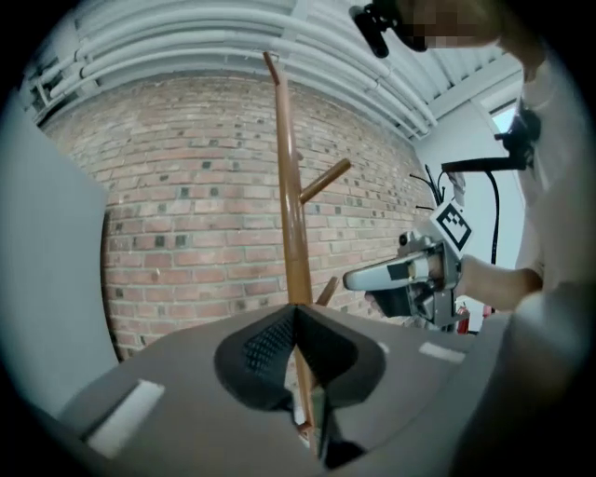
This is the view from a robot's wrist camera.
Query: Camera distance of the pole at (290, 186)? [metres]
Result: 0.191 m.
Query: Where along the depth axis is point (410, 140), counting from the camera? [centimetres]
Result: 144.5 cm.
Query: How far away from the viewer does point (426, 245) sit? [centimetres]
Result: 13.3 cm.
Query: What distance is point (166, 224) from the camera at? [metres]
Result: 0.380 m.
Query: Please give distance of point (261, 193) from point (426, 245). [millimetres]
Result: 522 mm.
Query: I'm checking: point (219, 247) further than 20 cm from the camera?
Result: Yes.
